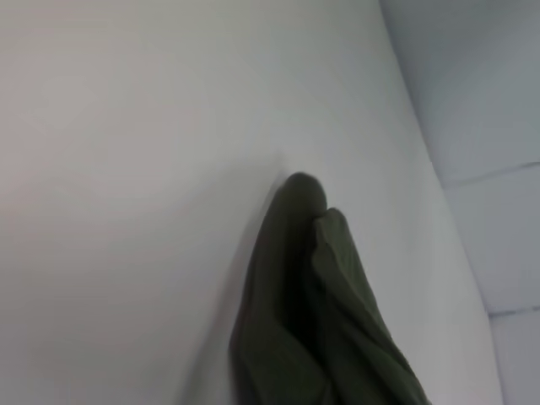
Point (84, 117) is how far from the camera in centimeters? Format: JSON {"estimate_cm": 17.6}
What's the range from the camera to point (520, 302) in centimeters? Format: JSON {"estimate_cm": 114.7}
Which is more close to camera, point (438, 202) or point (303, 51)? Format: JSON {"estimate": "point (303, 51)"}
